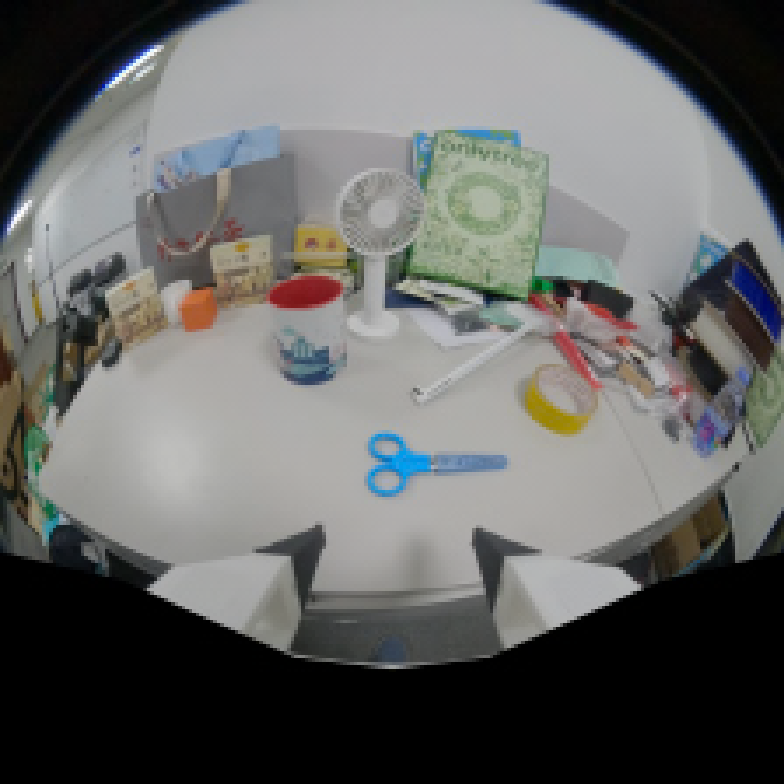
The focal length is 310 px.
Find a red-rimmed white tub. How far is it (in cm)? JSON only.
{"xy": [313, 327], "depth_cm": 27.7}
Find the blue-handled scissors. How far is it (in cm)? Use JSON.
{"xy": [421, 463], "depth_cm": 25.7}
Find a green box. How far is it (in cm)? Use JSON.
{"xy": [477, 215], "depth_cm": 42.2}
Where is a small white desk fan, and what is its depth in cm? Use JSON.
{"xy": [376, 236], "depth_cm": 31.3}
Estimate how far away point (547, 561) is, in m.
0.084
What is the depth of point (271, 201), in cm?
40.0
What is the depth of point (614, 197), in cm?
47.3
